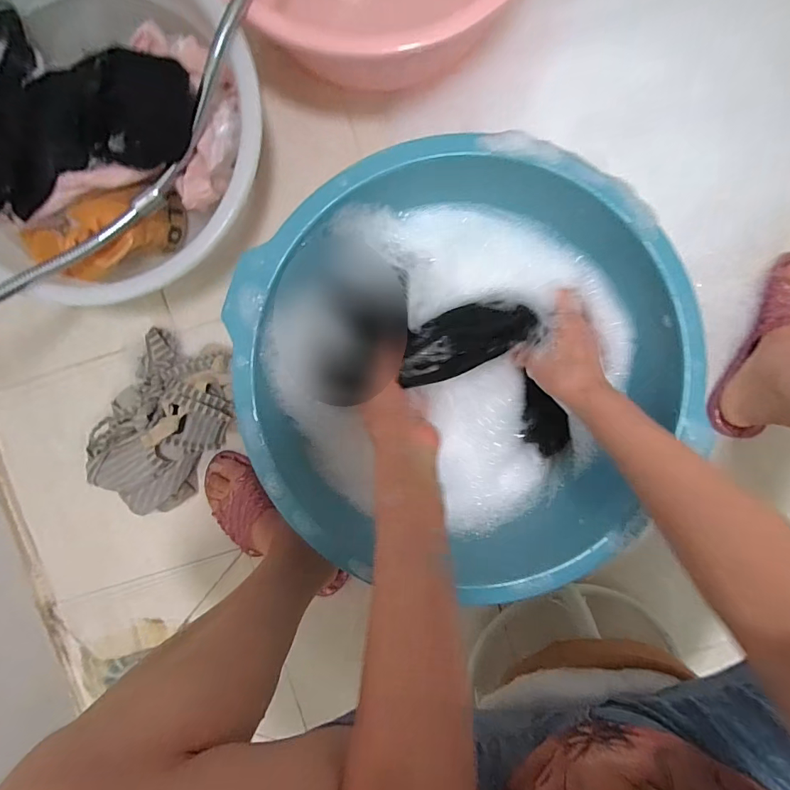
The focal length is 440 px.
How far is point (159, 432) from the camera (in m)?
0.51
